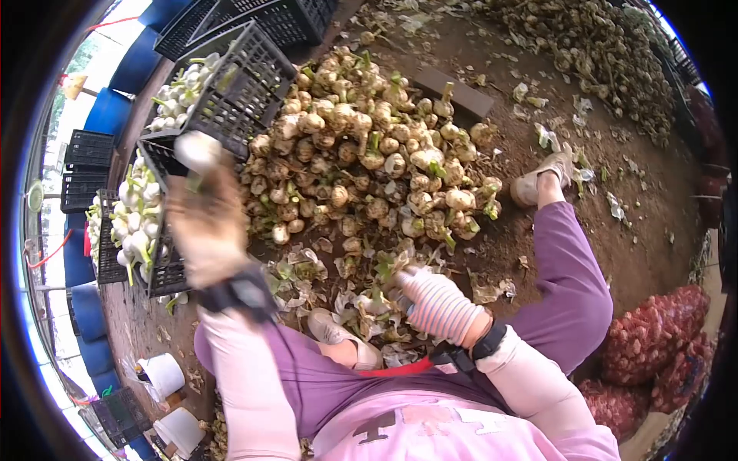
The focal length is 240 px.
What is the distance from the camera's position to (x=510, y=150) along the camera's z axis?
0.53 m

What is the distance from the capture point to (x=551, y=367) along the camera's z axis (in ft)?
0.69

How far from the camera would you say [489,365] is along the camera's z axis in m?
0.24

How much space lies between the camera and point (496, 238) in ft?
1.81

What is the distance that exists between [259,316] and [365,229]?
0.39 m

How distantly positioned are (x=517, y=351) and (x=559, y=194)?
1.243ft

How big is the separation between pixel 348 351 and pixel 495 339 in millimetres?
366

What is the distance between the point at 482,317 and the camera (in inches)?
10.31

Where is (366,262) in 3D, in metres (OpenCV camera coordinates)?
(-0.028, 0.058, 0.603)

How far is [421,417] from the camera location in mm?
212

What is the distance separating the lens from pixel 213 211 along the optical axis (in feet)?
0.74

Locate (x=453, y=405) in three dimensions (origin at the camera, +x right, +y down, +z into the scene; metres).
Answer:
(0.102, 0.219, 0.244)

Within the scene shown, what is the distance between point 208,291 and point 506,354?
339 millimetres

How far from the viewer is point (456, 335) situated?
259 millimetres

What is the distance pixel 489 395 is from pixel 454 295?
0.18 m

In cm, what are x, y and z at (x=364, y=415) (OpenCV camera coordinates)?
(-1.6, 23.5, 25.2)

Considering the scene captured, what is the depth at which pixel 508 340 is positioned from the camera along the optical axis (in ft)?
0.78

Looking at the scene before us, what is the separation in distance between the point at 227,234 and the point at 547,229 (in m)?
0.51
